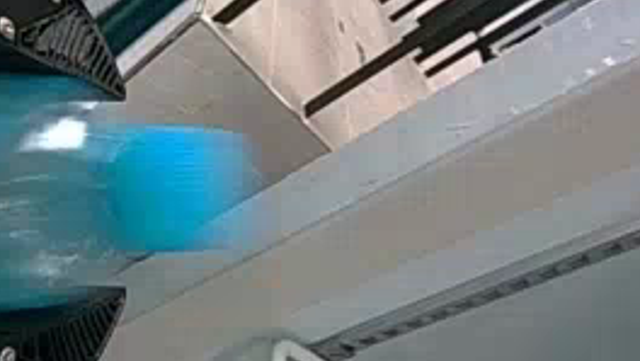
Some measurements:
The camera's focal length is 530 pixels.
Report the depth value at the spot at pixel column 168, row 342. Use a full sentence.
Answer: The spot at pixel column 168, row 342 lies at roughly 28.7 cm from the camera.
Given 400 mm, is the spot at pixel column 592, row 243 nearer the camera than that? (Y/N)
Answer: Y
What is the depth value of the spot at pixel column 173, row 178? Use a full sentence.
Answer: The estimated depth of the spot at pixel column 173, row 178 from the camera is 16.0 cm.
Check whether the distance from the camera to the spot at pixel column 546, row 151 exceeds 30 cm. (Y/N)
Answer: N
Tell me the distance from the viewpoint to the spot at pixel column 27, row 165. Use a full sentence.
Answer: The spot at pixel column 27, row 165 sits 13.9 cm from the camera.
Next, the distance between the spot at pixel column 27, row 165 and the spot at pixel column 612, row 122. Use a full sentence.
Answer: A string stretched from the spot at pixel column 27, row 165 to the spot at pixel column 612, row 122 would measure 19.2 cm.
